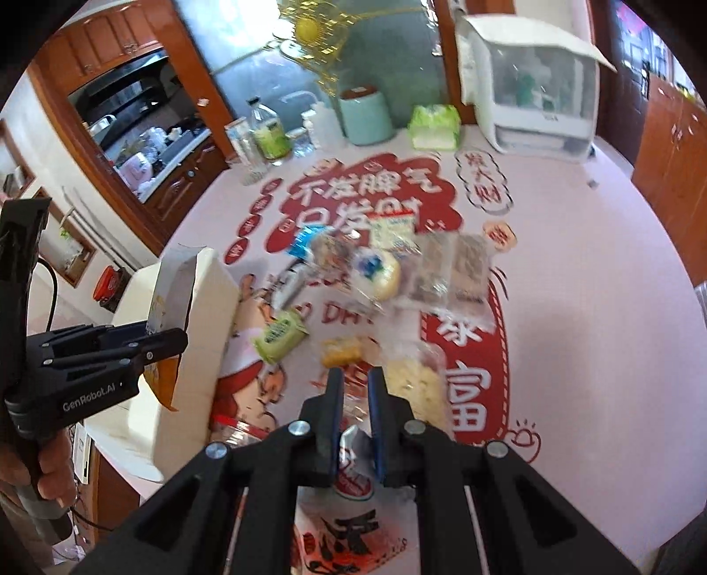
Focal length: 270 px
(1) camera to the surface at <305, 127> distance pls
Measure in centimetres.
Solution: 56.0cm
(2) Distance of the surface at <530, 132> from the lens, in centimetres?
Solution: 35.3cm
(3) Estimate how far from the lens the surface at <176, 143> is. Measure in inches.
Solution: 46.6in
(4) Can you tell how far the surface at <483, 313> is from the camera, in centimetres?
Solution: 24.8cm
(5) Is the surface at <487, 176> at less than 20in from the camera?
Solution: yes
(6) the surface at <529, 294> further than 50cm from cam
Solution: no
